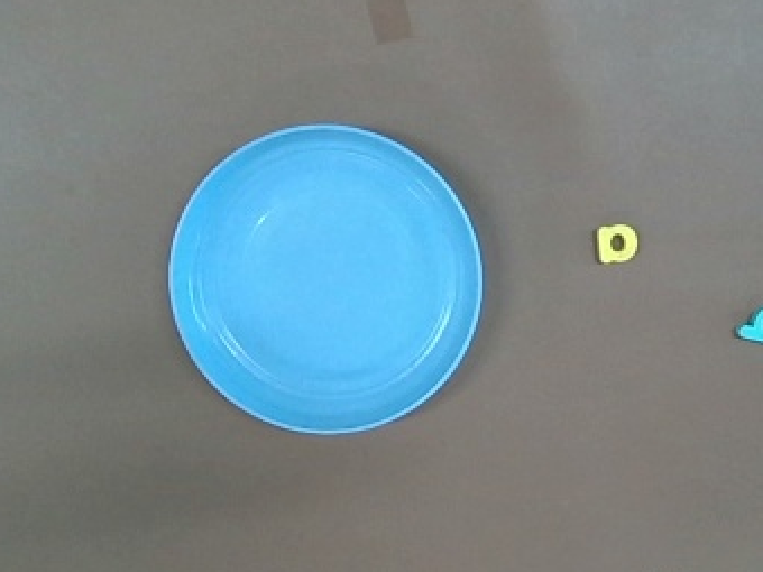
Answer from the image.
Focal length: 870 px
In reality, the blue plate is 20 centimeters wide.
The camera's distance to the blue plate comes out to 57 centimeters.
